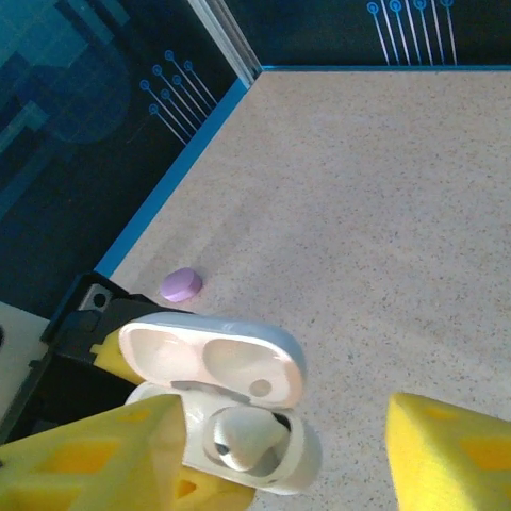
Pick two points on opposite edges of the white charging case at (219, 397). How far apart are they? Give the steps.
Actual size: about 4.0 cm
Edge pixels: (209, 473), (231, 319)
Size in the image = sqrt((231 - 209)^2 + (473 - 319)^2) = 156 px
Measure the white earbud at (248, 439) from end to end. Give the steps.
Actual size: about 1.9 cm
Edge pixels: (213, 439), (286, 439)
Size in the image = 286 - 213 = 73 px
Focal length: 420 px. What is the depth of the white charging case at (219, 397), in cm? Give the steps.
Depth = focal length * actual size / size in the image = 420 * 4.0 / 156 = 10.8 cm
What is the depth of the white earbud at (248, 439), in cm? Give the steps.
Depth = focal length * actual size / size in the image = 420 * 1.9 / 73 = 10.9 cm
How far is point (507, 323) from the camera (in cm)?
38.4
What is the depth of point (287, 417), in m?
0.107
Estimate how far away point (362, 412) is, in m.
0.404
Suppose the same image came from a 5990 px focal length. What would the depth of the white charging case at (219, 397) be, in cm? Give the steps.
Depth = focal length * actual size / size in the image = 5990 * 4.0 / 156 = 153.6 cm
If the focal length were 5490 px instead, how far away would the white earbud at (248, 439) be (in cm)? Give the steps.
Depth = focal length * actual size / size in the image = 5490 * 1.9 / 73 = 142.9 cm
